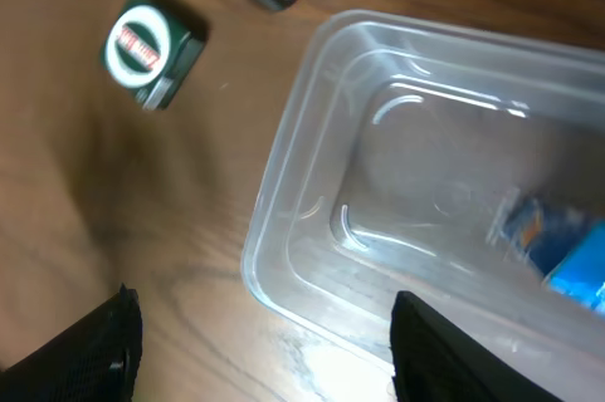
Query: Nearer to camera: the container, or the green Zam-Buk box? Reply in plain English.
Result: Depth-wise, of the container and the green Zam-Buk box, the nearer is the container.
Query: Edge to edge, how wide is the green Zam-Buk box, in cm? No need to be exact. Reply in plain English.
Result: Width-wise, the green Zam-Buk box comes in at 6 centimetres.
